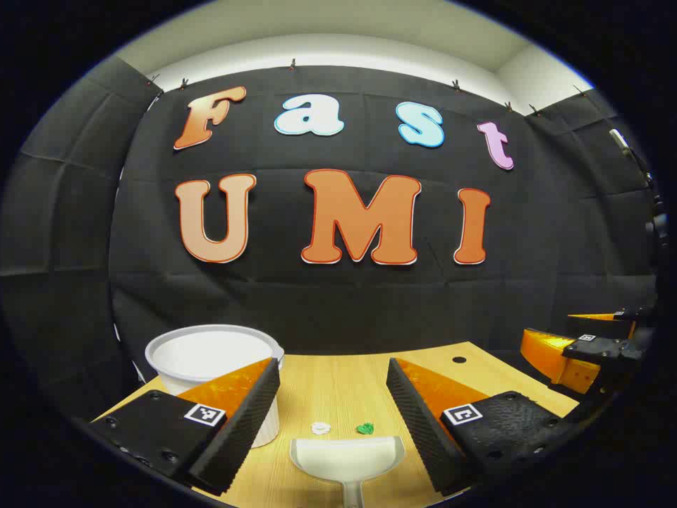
Question: If I drew a straight line from the spot at pixel (175,137) to the spot at pixel (426,226), how long would it be? I need it in mm.
Answer: 943

Question: how far is it the spot at pixel (387,186) to the spot at pixel (326,359)
I need it in mm.
Answer: 628

Question: distance from camera to the spot at pixel (464,127)? I need it in mm.
Answer: 626

Question: If you measured straight from the spot at pixel (410,283) to the spot at pixel (194,257) with a ruler, what would you get? I need it in mm.
Answer: 669

Question: Say the depth of the spot at pixel (194,257). I need it in mm.
Answer: 597

Question: How far away from the viewer does the spot at pixel (426,226) sit? I need it in mm.
Answer: 636

